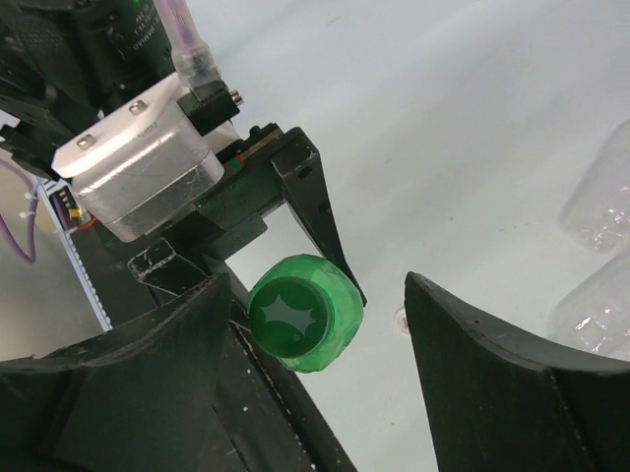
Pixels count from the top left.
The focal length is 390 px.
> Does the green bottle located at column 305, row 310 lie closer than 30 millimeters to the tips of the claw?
yes
